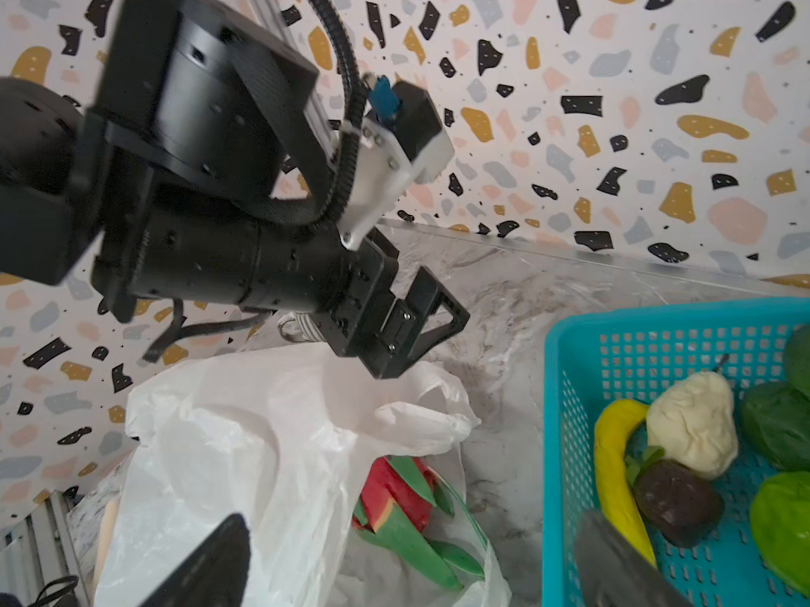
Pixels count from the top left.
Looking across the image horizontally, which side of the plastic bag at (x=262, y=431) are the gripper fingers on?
right

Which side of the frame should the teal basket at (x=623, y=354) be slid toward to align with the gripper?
left

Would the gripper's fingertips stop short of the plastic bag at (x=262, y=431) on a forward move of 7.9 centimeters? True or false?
true

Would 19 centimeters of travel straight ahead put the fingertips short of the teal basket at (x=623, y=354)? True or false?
true

